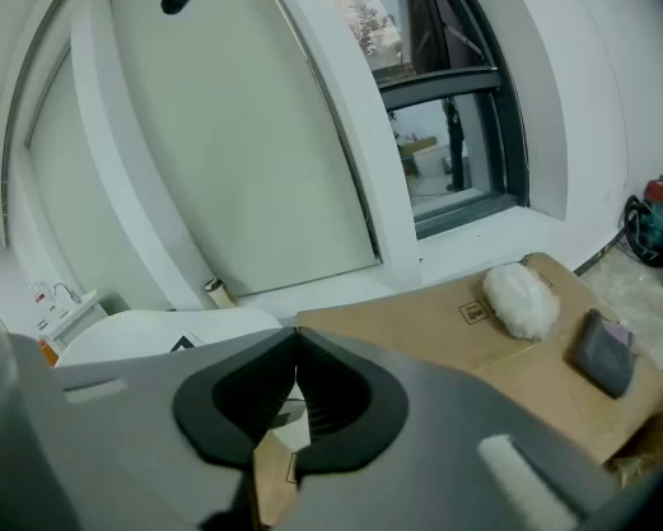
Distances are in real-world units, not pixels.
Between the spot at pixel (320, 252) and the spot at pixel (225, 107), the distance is 689 millimeters.
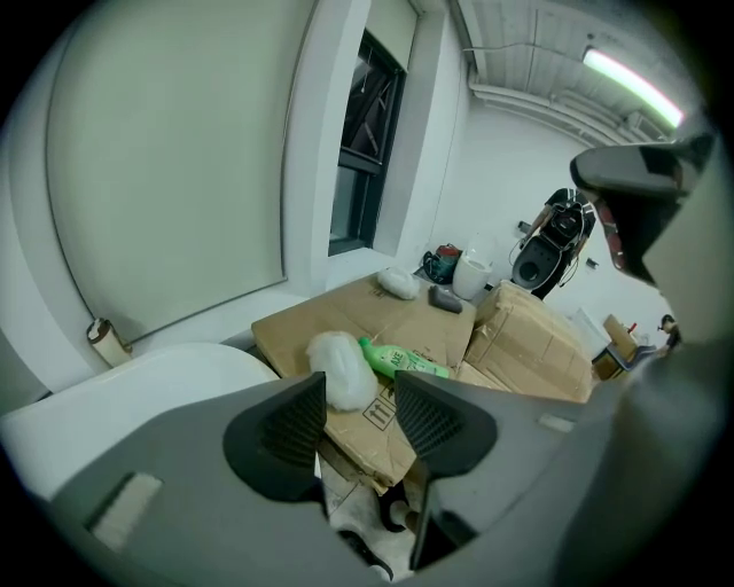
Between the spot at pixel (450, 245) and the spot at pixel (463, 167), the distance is 1091 millimeters.
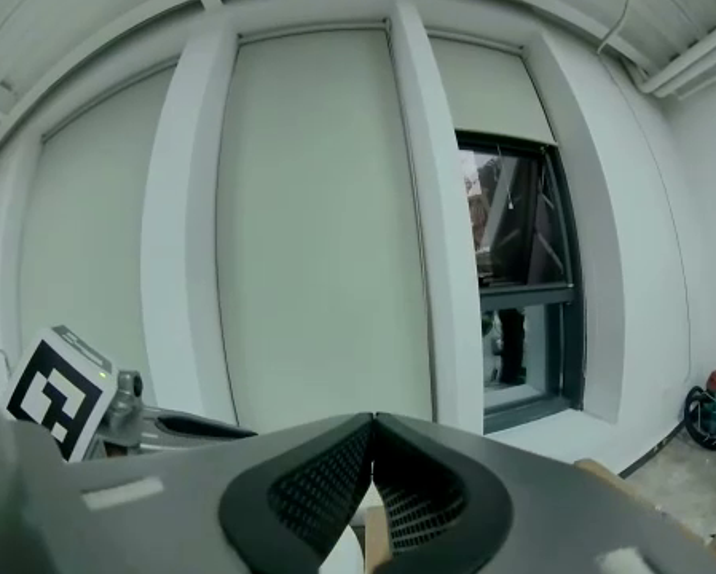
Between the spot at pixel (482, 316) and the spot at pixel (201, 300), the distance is 1281 millimeters.
